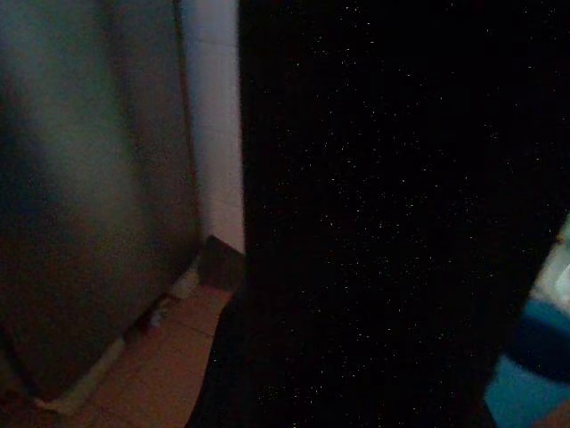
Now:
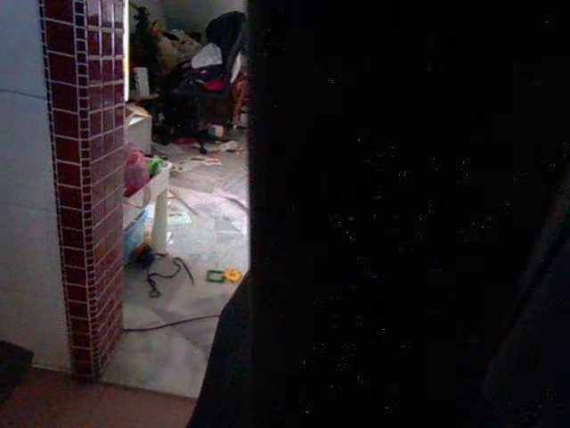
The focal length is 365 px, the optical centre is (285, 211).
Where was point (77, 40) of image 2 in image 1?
out of view
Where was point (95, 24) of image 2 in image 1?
out of view
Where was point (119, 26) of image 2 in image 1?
out of view
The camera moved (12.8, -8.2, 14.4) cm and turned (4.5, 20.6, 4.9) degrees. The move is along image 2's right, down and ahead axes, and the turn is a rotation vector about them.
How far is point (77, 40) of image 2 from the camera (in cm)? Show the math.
Same point in image 1: out of view, so can't triangulate
Depth ≈ 59.2 cm
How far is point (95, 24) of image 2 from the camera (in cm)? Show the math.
Same point in image 1: out of view, so can't triangulate
Depth ≈ 62.4 cm
